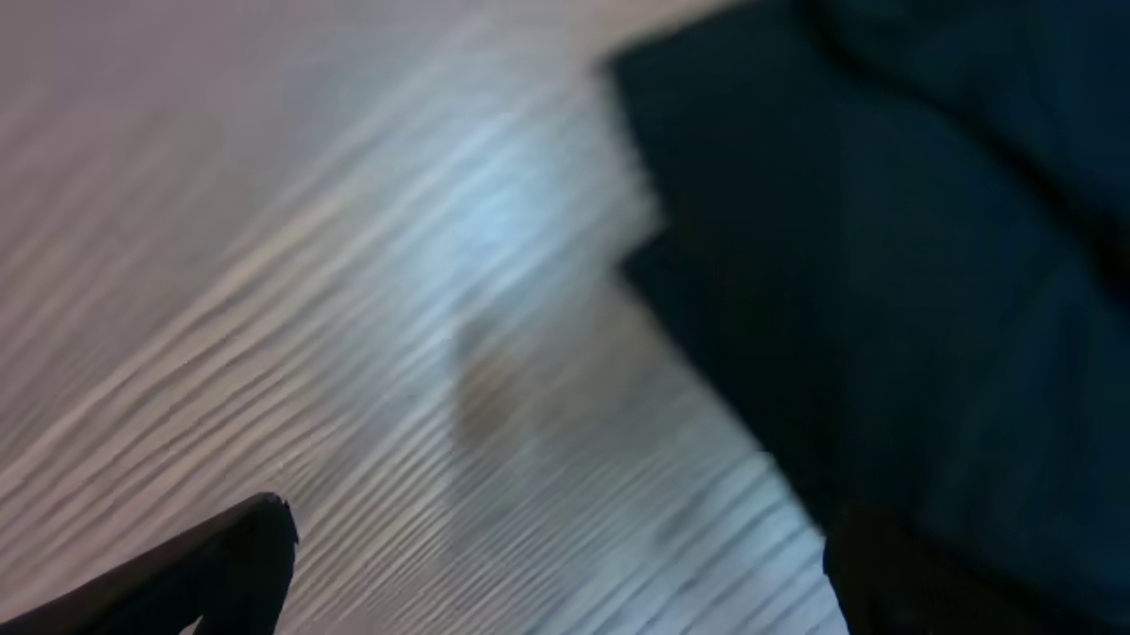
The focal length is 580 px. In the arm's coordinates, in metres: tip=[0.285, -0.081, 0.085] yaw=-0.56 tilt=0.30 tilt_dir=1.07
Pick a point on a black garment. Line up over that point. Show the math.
Black garment: pixel (885, 138)
Going straight down, the gripper lands at: (566, 384)
Gap right in the picture ~ 0.099 m
Gap up in the picture ~ 0.080 m
Picture right, in the arm's axes = (cos(yaw), sin(yaw)) = (cos(-0.56), sin(-0.56)) = (0.847, -0.531)
Picture up, in the arm's axes = (-sin(yaw), cos(yaw)) = (0.531, 0.847)
Move = gap right * picture right + gap up * picture up = 0.099 * (0.847, -0.531) + 0.080 * (0.531, 0.847) = (0.126, 0.015) m
Goal = tip + move = (0.285, -0.081) + (0.126, 0.015) = (0.411, -0.066) m
Distance to move = sqrt(0.126**2 + 0.015**2) = 0.127 m
Lined up to begin with (within 0.02 m)? 0.127 >= 0.02, so no
